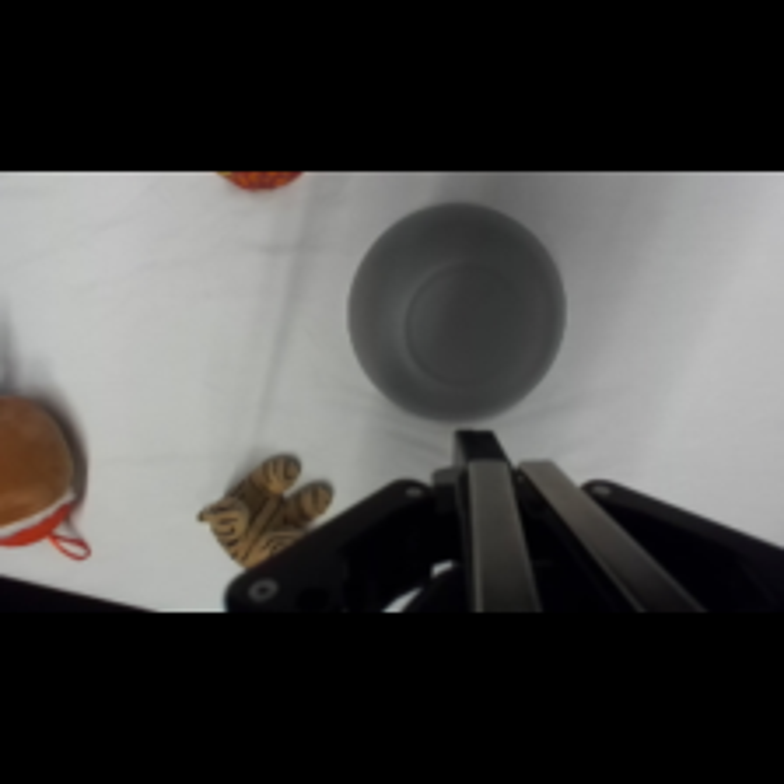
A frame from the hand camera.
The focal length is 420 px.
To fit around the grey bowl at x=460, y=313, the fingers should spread 6.0 inches.
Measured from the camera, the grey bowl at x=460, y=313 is 11.3 inches away.
